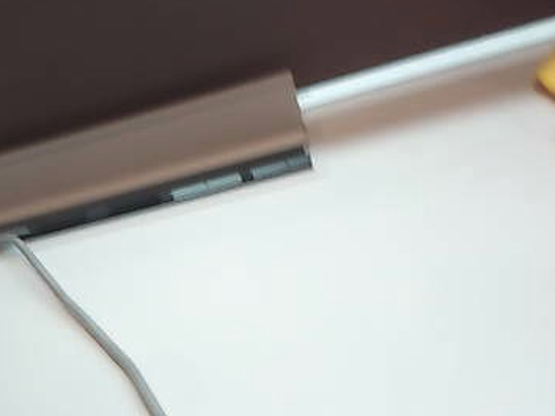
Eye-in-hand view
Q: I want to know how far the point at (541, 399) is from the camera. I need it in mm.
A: The camera is 326 millimetres from the point at (541, 399).
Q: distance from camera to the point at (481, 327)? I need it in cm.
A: Looks like 37.8 centimetres.
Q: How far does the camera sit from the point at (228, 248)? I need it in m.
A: It's about 0.521 metres away.
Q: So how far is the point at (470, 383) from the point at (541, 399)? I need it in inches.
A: Best guess: 1.2 inches.
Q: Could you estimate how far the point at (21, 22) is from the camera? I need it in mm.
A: Estimated at 650 millimetres.
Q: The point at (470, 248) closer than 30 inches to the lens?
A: yes
